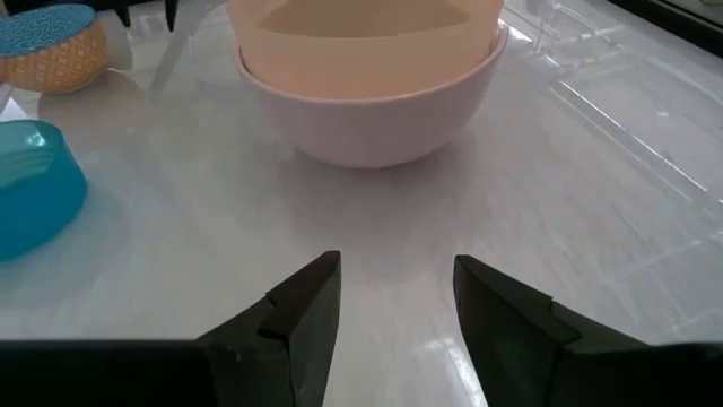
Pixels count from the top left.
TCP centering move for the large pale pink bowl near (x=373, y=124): 0.5 cm left, 2.5 cm up
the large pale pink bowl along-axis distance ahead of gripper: 11.5 cm
